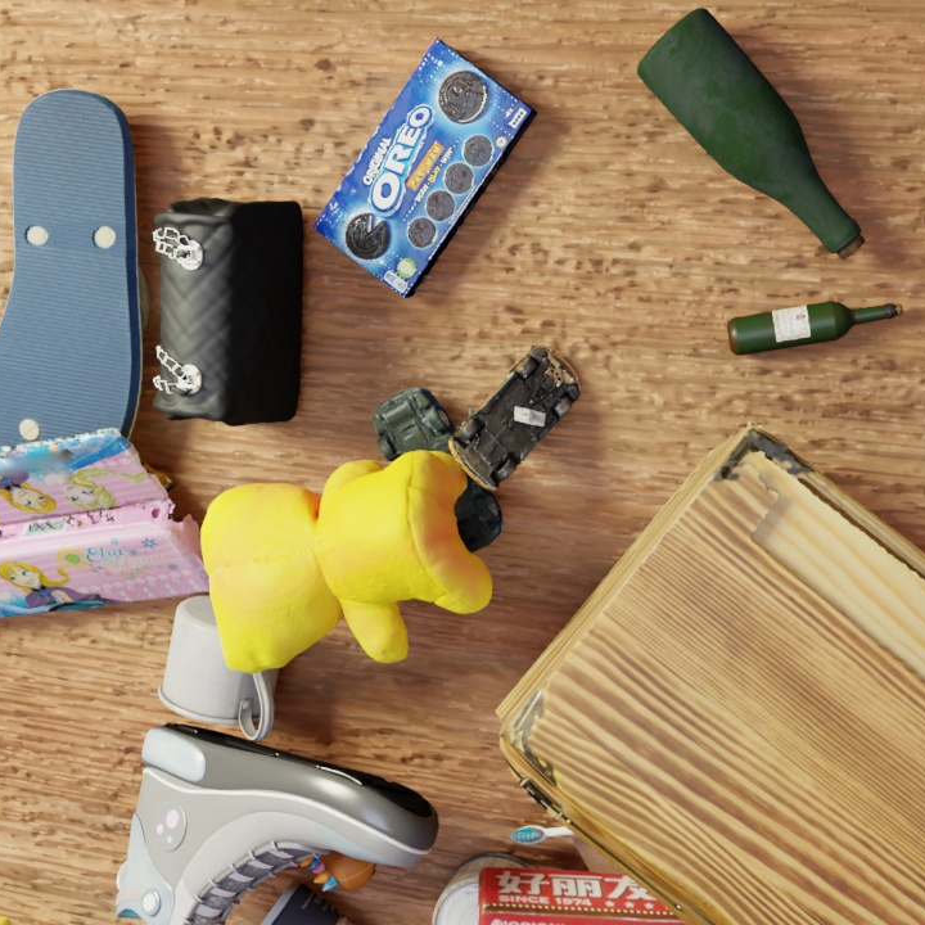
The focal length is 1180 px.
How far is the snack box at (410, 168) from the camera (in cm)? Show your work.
Endpoints: (485, 72), (356, 263)
True span ≈ 15.3 cm
Apparent span = √((485 - 356)² + (263 - 72)²) = 230 px
Distance from the camera = focal length × true span / apparent span = 1180 × 15.3 / 230 = 78.5 cm
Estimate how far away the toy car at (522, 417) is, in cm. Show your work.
Endpoints: (565, 361), (466, 472)
True span ≈ 9.9 cm
Apparent span = √((565 - 466)² + (472 - 361)²) = 149 px
Distance from the camera = focal length × true span / apparent span = 1180 × 9.9 / 149 = 78.4 cm
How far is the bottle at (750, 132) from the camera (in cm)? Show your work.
Endpoints: (664, 34), (856, 249)
True span ≈ 17.6 cm
Apparent span = √((856 - 664)² + (249 - 34)²) = 288 px
Distance from the camera = focal length × true span / apparent span = 1180 × 17.6 / 288 = 72.1 cm
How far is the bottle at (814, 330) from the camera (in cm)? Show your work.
Endpoints: (727, 337), (902, 309)
True span ≈ 11.2 cm
Apparent span = √((902 - 727)² + (337 - 309)²) = 177 px
Distance from the camera = focal length × true span / apparent span = 1180 × 11.2 / 177 = 74.7 cm
